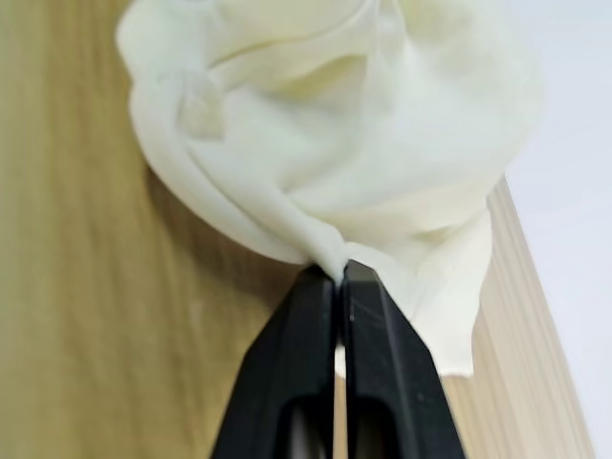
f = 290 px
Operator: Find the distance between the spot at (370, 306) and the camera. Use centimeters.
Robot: 6.6 cm, roughly.
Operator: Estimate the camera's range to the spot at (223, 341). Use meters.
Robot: It's 0.088 m away.
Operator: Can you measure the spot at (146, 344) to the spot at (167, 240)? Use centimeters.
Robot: approx 2.9 cm
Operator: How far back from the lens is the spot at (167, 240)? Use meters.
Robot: The camera is 0.085 m from the spot at (167, 240).
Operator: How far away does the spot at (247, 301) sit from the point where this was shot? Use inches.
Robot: Estimated at 3.8 in.
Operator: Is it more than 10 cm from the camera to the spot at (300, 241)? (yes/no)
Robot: no
